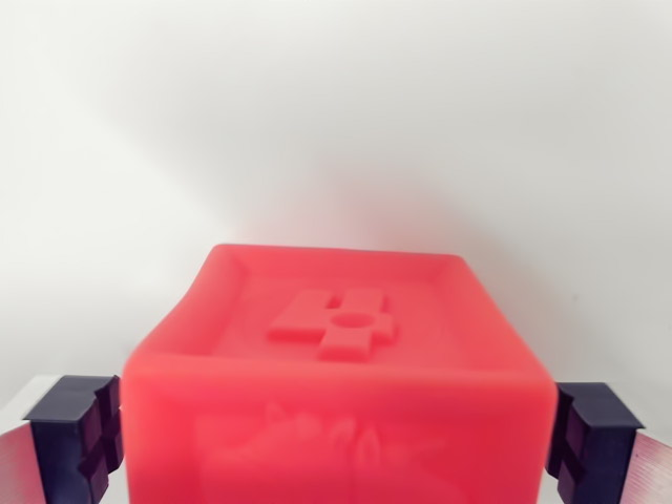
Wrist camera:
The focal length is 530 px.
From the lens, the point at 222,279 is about 4 inches away.
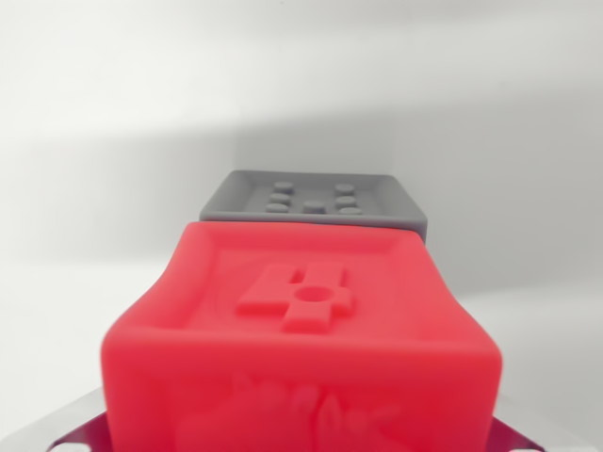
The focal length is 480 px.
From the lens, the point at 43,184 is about 6 inches away.
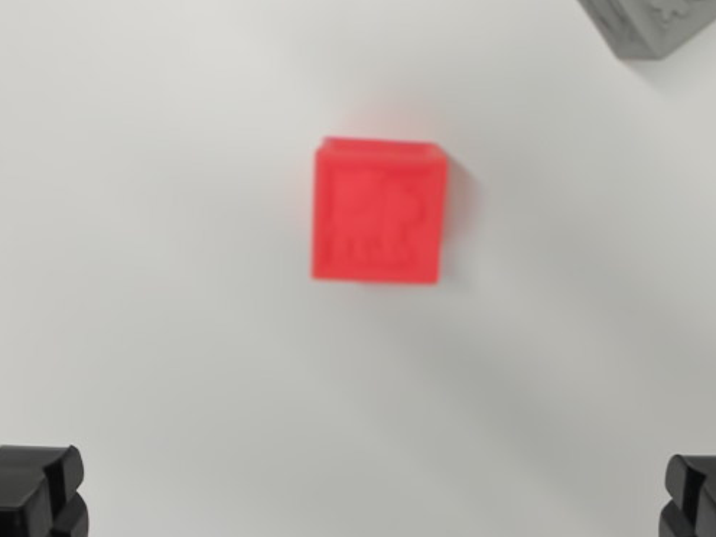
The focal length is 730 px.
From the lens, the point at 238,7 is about 13 inches away.
